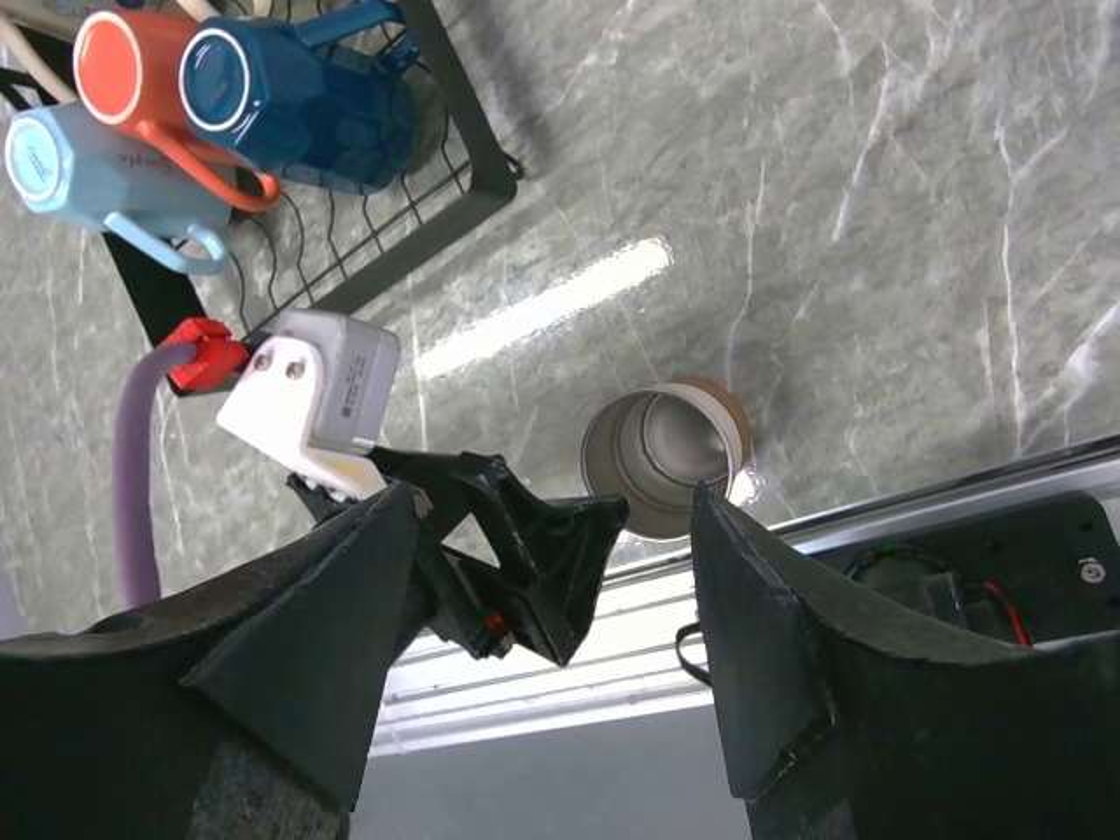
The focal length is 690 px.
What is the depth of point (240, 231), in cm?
52.6
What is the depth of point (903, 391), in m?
0.362
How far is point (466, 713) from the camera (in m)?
0.522
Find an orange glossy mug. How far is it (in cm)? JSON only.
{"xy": [126, 51], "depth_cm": 36.6}
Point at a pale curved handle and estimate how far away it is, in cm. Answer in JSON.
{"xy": [118, 223], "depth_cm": 42.5}
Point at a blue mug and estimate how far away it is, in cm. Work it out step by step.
Position in the image: (312, 112)
Endpoints: (182, 97), (410, 97)
Apparent size = 410 − 182 = 228 px
Physical size ≈ 12.4 cm
Distance from the camera = focal length × physical size ÷ apparent size = 690 × 12.4 ÷ 228 = 37.5 cm
